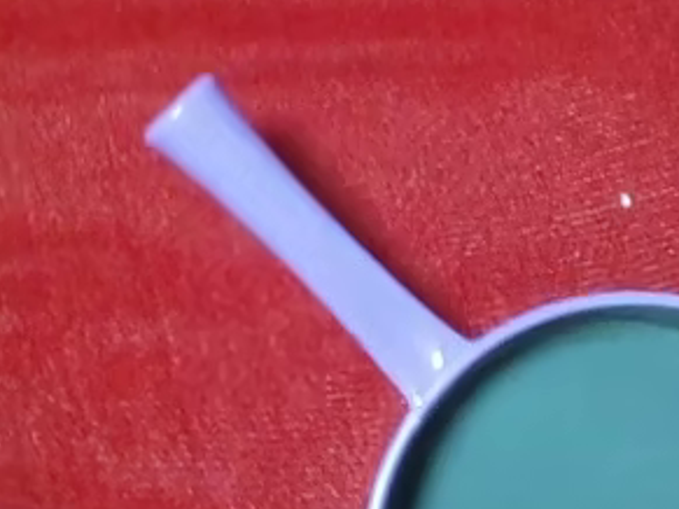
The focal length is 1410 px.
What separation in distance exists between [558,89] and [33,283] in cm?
16.2

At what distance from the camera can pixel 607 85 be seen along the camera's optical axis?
41.4 cm

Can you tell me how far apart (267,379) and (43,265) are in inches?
2.82

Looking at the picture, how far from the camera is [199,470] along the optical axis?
15.67 inches

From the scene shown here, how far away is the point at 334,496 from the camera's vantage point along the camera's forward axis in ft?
1.307

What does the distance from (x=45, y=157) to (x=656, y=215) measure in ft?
0.581

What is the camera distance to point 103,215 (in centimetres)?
40.5

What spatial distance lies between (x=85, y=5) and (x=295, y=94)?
0.218ft

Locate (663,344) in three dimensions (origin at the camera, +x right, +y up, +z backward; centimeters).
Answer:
(9.2, -2.5, -40.1)

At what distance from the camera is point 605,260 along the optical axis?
1.339 feet

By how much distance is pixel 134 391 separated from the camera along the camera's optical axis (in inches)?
15.74

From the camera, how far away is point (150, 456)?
398mm

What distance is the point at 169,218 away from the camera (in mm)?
405

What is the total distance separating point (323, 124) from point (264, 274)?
0.047 metres

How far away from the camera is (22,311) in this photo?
15.79 inches

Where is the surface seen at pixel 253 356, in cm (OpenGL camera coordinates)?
(-2.5, -2.9, -40.2)

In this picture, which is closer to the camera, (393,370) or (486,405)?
(393,370)

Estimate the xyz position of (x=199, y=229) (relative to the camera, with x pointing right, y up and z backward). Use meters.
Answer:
(-0.040, 0.007, -0.405)

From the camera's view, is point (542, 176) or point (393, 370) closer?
point (393, 370)
